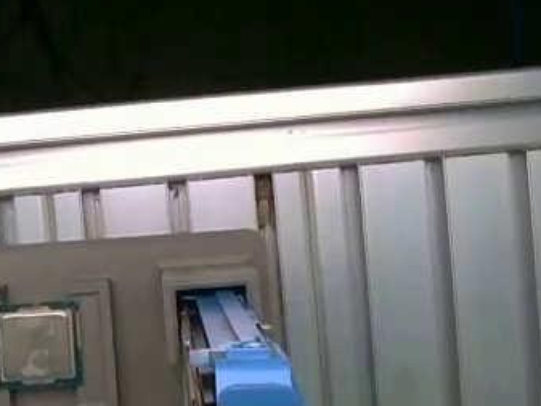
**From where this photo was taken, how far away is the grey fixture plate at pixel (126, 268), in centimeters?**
27.9 centimeters.

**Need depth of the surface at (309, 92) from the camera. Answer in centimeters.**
29.7 centimeters.

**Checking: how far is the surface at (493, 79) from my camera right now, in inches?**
12.1 inches.

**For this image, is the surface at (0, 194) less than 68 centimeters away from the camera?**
Yes.

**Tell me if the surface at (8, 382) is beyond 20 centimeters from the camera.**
Yes.

